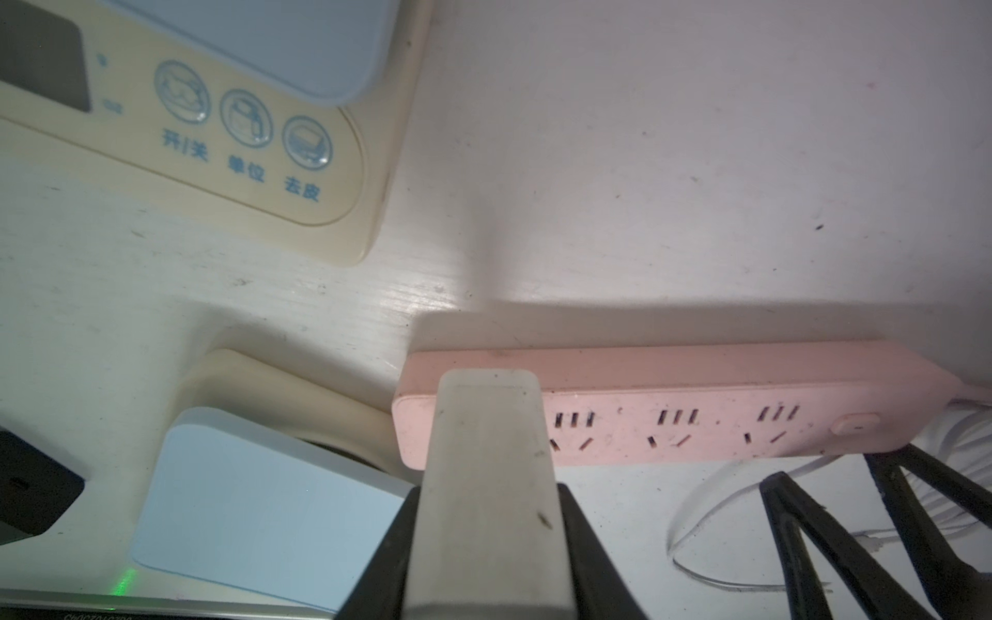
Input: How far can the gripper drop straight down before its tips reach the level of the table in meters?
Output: The drop is 0.067 metres.
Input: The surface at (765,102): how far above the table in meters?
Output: It's 0.000 metres up.
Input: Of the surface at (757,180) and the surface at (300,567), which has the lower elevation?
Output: The surface at (757,180) is lower.
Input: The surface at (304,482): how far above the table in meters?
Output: Its height is 0.034 metres.
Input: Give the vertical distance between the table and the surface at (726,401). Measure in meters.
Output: Its height is 0.027 metres.
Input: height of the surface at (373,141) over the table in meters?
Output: Its height is 0.019 metres.
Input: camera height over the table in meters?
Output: It's 0.120 metres up.
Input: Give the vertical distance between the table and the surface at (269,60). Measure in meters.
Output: It's 0.031 metres up.
